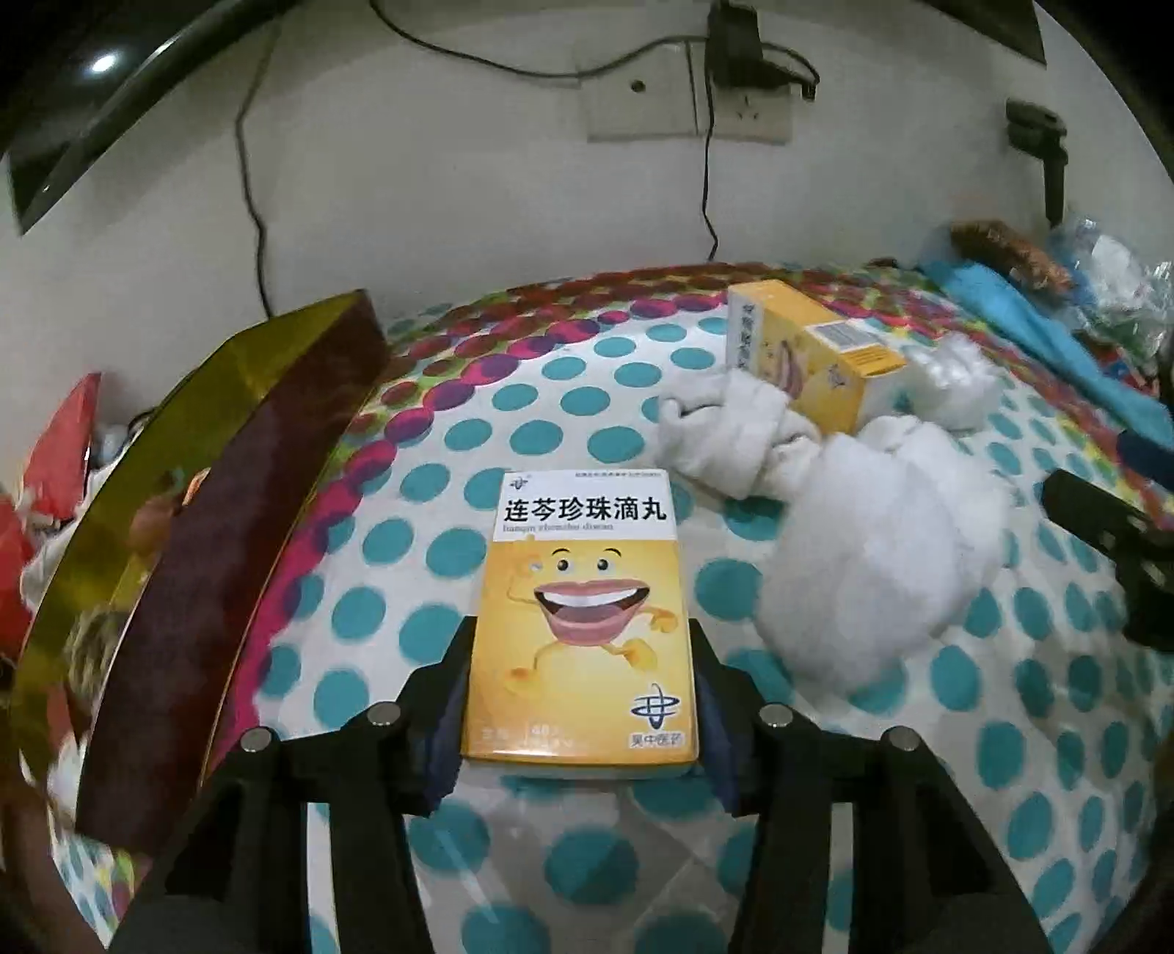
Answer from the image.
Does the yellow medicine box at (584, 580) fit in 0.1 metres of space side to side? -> Yep.
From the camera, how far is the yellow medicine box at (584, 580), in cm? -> 11.3 centimetres, roughly.
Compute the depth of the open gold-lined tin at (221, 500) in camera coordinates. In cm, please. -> Roughly 14.0 centimetres from the viewpoint.
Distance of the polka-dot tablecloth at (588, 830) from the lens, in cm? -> That's 9.8 centimetres.
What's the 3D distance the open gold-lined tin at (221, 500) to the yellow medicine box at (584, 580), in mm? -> Close to 150 millimetres.
